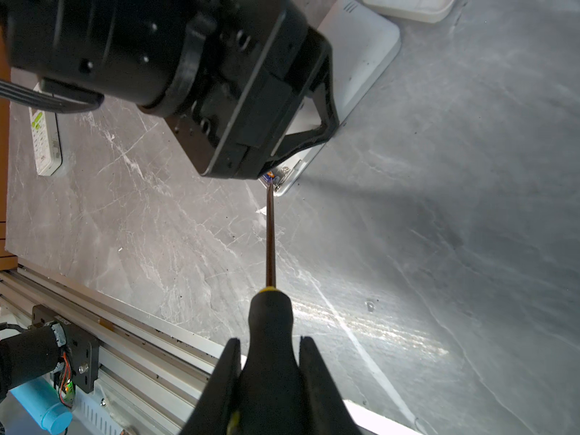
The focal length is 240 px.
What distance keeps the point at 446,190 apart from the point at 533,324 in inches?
3.03

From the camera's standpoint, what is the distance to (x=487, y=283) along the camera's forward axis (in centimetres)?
14.8

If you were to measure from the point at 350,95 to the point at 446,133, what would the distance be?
0.062 meters

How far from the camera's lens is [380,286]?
171mm

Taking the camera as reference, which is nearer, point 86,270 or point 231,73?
point 231,73

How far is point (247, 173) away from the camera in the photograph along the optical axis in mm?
117

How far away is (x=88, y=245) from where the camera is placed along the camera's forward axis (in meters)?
0.328

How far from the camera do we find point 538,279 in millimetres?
140

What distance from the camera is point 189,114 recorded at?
0.100 meters

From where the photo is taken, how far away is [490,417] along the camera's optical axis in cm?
14.9

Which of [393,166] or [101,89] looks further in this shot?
[393,166]

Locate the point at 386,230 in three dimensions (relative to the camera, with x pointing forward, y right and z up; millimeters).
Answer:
(169, 63, -8)

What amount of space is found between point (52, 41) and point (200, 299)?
21.7 centimetres

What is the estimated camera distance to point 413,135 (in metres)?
0.161

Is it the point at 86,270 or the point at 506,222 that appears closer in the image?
the point at 506,222

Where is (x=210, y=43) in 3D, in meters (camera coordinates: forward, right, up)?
(0.086, -0.030, 0.060)

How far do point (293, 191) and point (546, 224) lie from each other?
0.144 m

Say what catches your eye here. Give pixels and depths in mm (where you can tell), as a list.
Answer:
- remote [357,63]: 162 mm
- batteries [271,175]
